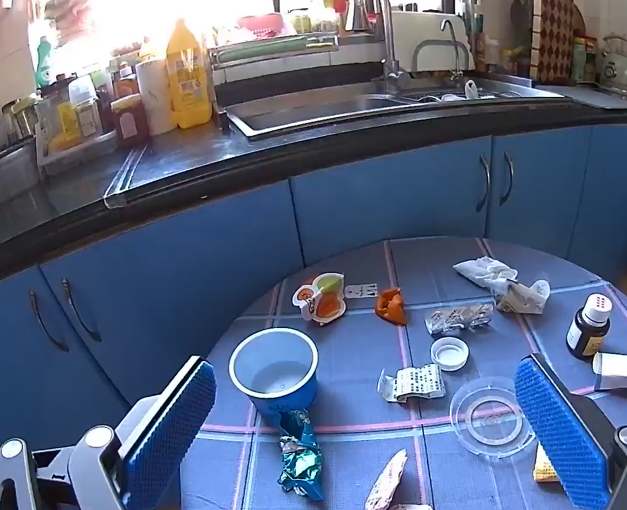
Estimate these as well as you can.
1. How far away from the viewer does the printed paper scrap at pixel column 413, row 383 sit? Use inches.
~12.7 inches
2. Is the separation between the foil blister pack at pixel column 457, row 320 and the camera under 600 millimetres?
yes
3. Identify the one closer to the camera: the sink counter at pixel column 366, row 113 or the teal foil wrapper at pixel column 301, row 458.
the teal foil wrapper
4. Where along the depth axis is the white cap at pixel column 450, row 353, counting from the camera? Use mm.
~362 millimetres
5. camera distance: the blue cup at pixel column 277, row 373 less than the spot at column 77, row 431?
yes
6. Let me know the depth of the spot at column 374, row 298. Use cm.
~46.3 centimetres
